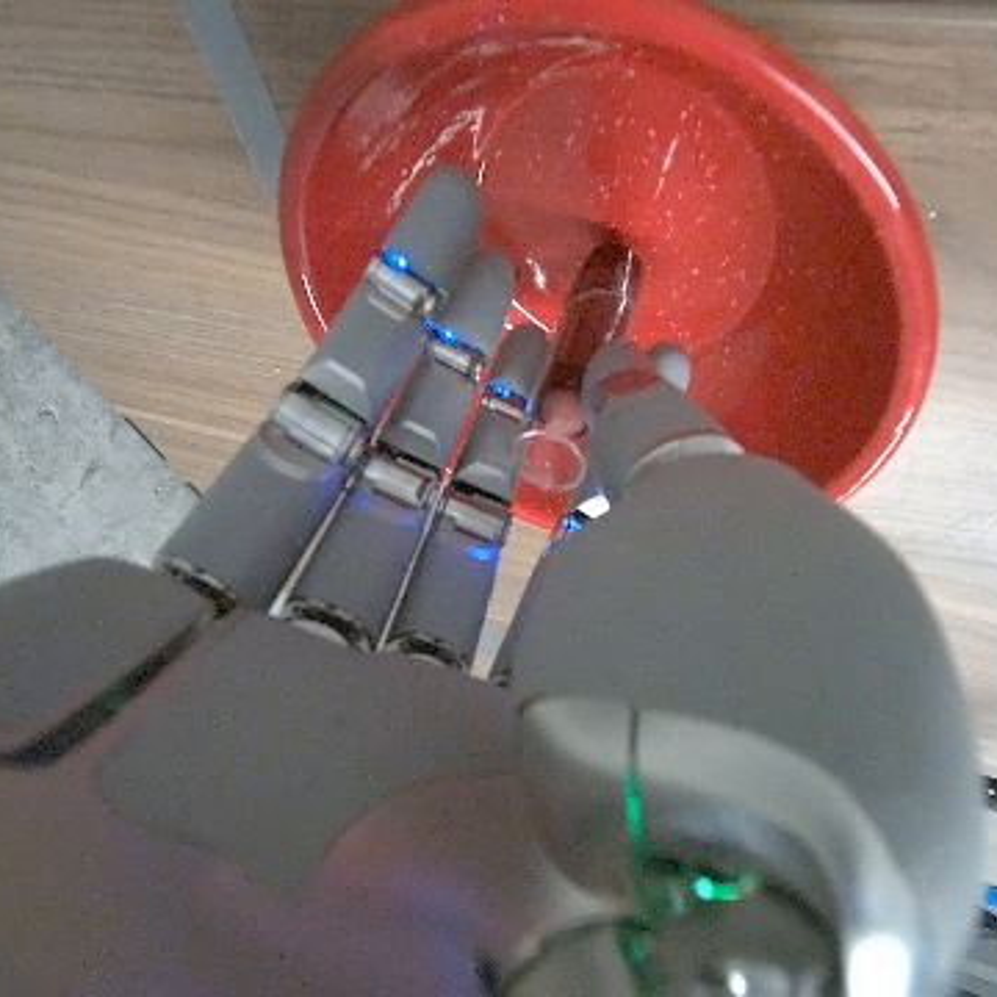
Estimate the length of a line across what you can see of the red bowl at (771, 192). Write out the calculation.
Actual size: about 13.2 cm
Edge pixels: (302, 109), (936, 300)
Apparent size = sqrt((936 - 302)^2 + (300 - 109)^2) = 662 px
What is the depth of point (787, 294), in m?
0.17
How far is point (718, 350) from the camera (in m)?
0.21
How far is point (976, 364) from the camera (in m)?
0.18
